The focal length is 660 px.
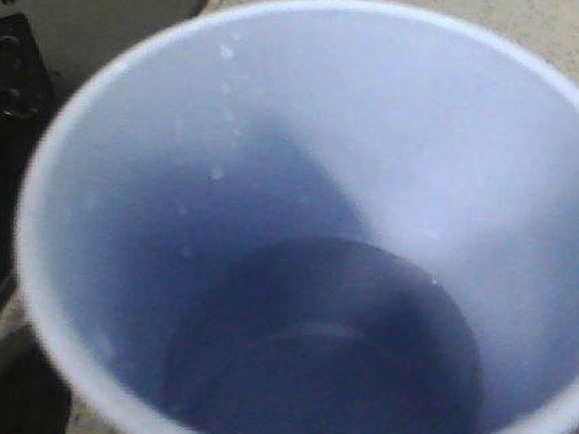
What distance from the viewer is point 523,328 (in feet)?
0.368

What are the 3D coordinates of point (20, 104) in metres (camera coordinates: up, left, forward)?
(0.042, 0.099, 0.248)

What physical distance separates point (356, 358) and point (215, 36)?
3.39 inches

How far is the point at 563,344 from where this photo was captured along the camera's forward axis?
9.4cm

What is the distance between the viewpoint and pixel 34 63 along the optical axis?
0.263 m

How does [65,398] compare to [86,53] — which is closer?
[65,398]

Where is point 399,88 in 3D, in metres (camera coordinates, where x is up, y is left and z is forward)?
(0.025, -0.021, 0.123)

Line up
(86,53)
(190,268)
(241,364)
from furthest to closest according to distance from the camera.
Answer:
(86,53) > (241,364) > (190,268)

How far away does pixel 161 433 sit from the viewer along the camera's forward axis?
0.216ft

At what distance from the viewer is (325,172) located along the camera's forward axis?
13.8 cm

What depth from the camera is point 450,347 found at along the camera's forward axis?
0.146 m

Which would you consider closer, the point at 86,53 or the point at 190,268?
the point at 190,268

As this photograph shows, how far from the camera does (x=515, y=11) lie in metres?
0.297

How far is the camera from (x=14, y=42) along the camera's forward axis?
10.66 inches

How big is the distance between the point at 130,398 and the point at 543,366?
2.48 inches

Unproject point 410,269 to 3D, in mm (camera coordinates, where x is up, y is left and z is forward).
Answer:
(-12, -27, 148)

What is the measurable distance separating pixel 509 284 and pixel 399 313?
39 mm

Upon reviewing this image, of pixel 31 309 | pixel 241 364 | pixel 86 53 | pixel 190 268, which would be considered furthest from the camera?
pixel 86 53

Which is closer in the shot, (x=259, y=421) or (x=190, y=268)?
(x=190, y=268)

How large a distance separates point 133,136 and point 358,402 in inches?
3.39

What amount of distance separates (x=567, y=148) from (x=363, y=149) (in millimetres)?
43

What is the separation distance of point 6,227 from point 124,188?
123 mm

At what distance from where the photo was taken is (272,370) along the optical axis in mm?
158
